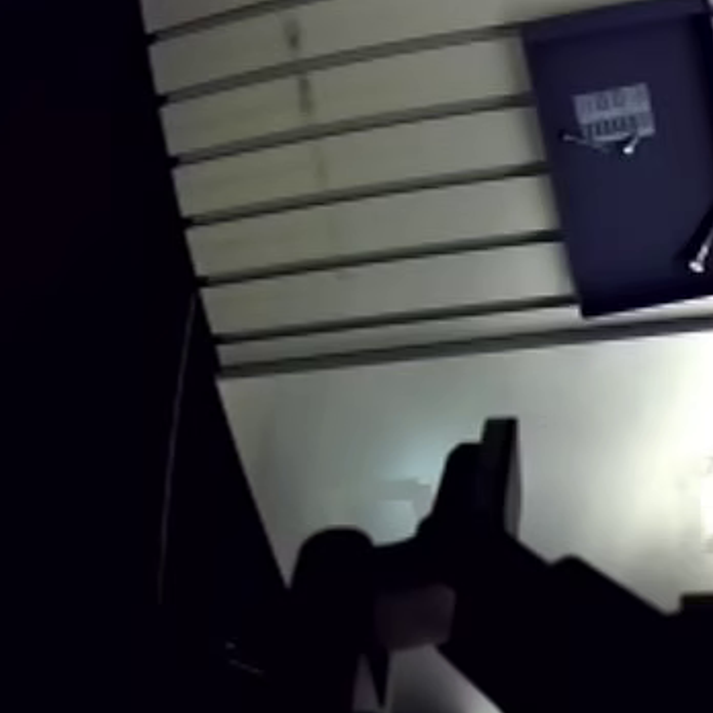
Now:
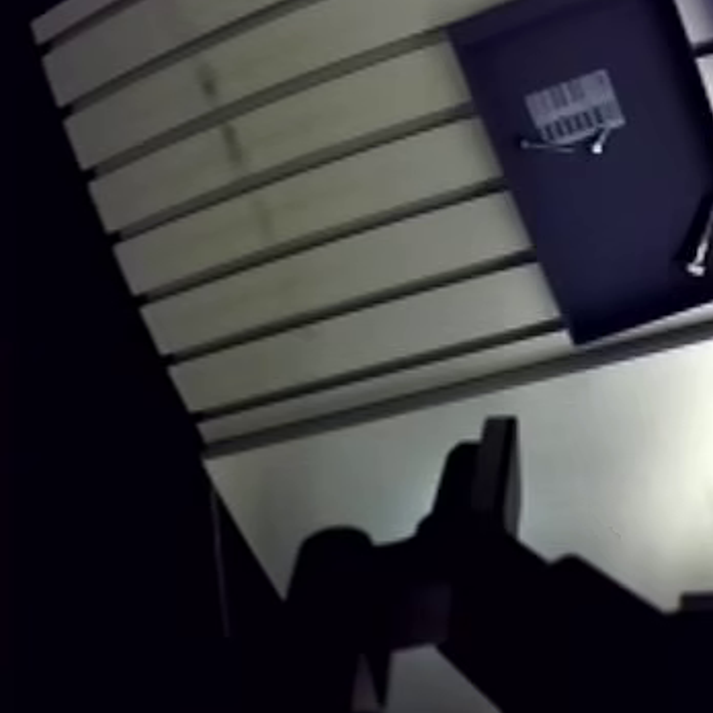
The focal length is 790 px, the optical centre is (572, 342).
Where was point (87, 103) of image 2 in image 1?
[174, 34]
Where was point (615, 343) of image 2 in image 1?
[617, 323]
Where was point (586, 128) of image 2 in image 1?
[621, 131]
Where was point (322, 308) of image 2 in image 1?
[358, 255]
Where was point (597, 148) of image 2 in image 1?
[628, 150]
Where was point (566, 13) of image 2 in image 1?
[622, 30]
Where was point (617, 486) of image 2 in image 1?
[597, 455]
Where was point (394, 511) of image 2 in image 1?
[389, 452]
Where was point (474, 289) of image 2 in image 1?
[500, 258]
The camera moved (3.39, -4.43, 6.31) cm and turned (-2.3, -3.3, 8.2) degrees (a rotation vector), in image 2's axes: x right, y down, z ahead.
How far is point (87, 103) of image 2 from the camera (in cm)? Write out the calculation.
Match in image 1: (174, 34)
Lens distortion: too large to triangulate
Estimated depth ≈ 45.6 cm
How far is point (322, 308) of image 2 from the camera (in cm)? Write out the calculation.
Match in image 1: (358, 255)
Lens distortion: too large to triangulate
Estimated depth ≈ 52.1 cm
